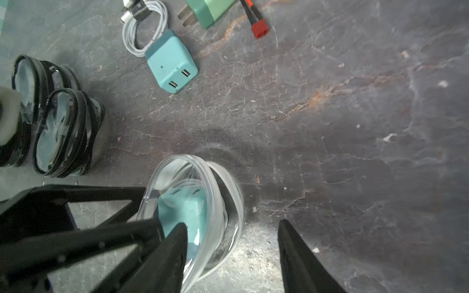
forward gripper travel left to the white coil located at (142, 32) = 19.5 centimeters.
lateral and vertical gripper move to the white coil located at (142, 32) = 12.0 centimeters left; 11.2 centimeters up.
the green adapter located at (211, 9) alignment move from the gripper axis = 2.1 centimeters left; 12.6 centimeters up.
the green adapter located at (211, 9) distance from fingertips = 19.1 centimeters.
